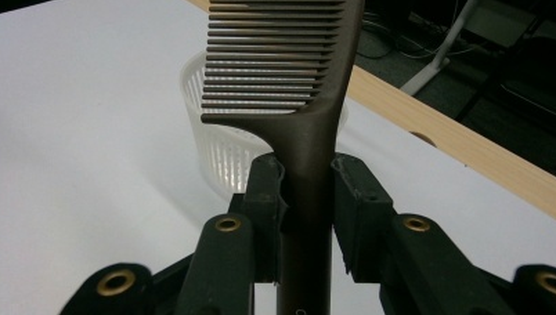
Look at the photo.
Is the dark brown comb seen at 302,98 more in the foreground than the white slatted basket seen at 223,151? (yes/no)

yes

